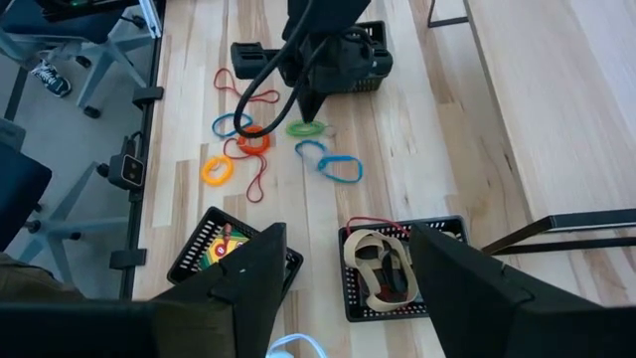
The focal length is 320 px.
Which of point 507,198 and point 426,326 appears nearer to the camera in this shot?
point 426,326

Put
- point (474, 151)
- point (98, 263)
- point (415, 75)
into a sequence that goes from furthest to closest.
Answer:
point (98, 263), point (415, 75), point (474, 151)

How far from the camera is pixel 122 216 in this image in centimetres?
140.2

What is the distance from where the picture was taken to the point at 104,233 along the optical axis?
1428mm

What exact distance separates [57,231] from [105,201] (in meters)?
0.214

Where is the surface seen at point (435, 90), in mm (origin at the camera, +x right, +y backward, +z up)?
(190, -522, 146)

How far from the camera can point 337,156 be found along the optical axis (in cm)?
50.4

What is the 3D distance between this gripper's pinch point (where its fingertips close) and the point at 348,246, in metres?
0.287

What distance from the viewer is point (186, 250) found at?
43.5 centimetres

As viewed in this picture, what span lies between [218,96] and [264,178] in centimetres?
19.1

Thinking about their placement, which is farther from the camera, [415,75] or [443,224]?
[415,75]

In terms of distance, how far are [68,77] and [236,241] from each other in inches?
77.83

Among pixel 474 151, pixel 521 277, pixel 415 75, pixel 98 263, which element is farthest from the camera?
pixel 98 263

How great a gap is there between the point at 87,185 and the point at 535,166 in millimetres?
1773

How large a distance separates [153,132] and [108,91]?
1.448 m

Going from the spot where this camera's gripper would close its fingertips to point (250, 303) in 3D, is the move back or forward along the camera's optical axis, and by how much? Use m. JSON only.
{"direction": "back", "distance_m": 0.039}

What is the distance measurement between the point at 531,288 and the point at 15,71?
2.662 m

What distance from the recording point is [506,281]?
6.5cm

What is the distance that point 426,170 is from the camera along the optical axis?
478 mm

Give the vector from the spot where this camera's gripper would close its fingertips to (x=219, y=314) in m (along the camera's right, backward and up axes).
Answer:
(-0.027, 0.055, -0.004)

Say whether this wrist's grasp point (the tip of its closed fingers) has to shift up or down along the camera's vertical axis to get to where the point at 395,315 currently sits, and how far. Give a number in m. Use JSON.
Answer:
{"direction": "down", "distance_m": 0.136}

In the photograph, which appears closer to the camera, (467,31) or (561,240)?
(561,240)

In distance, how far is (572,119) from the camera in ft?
1.051

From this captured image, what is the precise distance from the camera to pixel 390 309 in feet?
1.265

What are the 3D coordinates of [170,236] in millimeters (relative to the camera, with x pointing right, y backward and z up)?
(-232, -501, -87)

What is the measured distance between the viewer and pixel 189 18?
2.186 ft

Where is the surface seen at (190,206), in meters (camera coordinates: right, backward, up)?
(-0.205, -0.514, -0.041)
